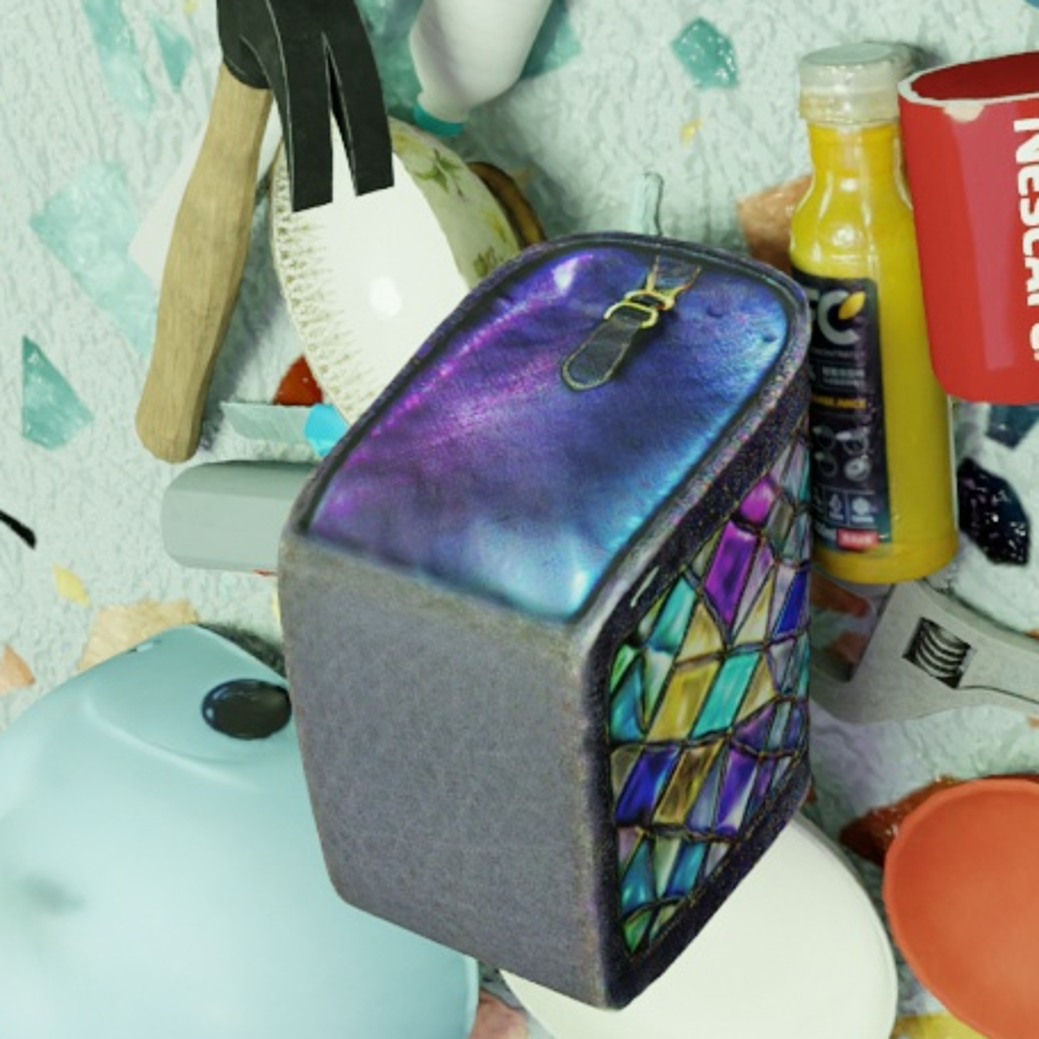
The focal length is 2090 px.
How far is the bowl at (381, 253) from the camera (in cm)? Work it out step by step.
Opposite edges: (486, 180), (307, 366)
Actual size across the line of sight ≈ 9.9 cm
Size in pixels = sqrt((486 - 307)^2 + (366 - 180)^2) = 258 px
Depth = focal length * actual size / size in pixels = 2090 * 9.9 / 258 = 80.2 cm
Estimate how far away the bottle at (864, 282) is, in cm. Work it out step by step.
Opposite edges: (843, 47), (891, 586)
Actual size across the line of sight ≈ 18.9 cm
Size in pixels = sqrt((891 - 843)^2 + (586 - 47)^2) = 541 px
Depth = focal length * actual size / size in pixels = 2090 * 18.9 / 541 = 73.0 cm
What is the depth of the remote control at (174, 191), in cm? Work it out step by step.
Opposite edges: (269, 154), (151, 282)
Actual size across the line of sight ≈ 7.4 cm
Size in pixels = sqrt((269 - 151)^2 + (282 - 154)^2) = 174 px
Depth = focal length * actual size / size in pixels = 2090 * 7.4 / 174 = 88.9 cm
